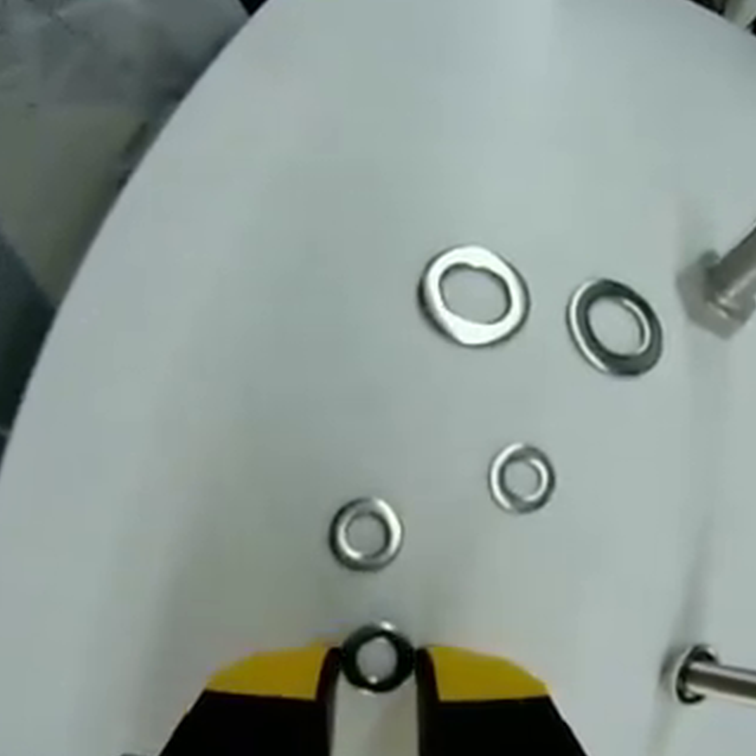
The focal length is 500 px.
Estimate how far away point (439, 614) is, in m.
0.12
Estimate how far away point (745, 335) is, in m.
0.15
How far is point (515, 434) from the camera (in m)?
0.14
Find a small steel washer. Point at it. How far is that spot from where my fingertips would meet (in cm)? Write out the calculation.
Where the fingertips would meet: at (370, 660), depth ≈ 12.5 cm
Small steel washer: at (368, 508), depth ≈ 13.3 cm
Forward = object depth − fingertip depth = 13.3 − 12.5 = 0.8 cm
Right of the fingertips ≈ -0.1 cm
Down from the fingertips ≈ -4.1 cm
Total distance = √(forward² + right² + down²) = √(0.8² + (-0.1)² + (-4.1)²) = 4.2 cm
